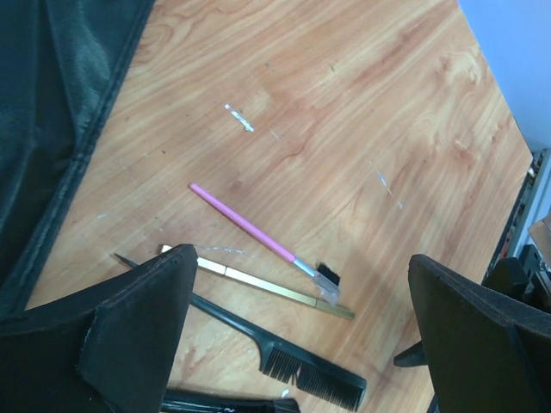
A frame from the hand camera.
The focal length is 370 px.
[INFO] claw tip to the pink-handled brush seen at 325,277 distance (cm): 12.9
